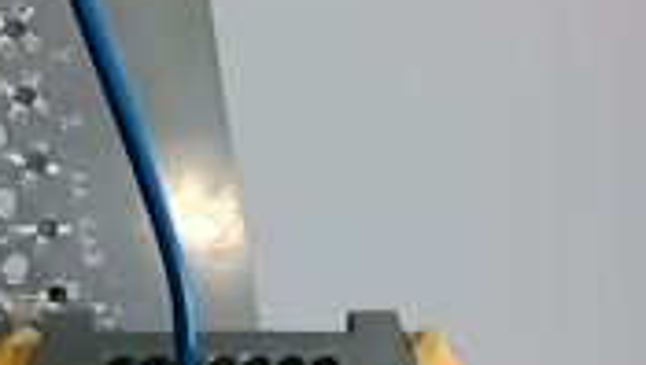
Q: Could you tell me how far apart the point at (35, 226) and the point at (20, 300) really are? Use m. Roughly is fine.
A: about 0.02 m
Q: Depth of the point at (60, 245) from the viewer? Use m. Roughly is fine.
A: about 0.32 m
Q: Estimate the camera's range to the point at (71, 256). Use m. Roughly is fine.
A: about 0.33 m
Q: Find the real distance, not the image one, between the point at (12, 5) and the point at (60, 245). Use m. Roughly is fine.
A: about 0.07 m
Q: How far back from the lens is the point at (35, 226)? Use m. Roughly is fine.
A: about 0.32 m
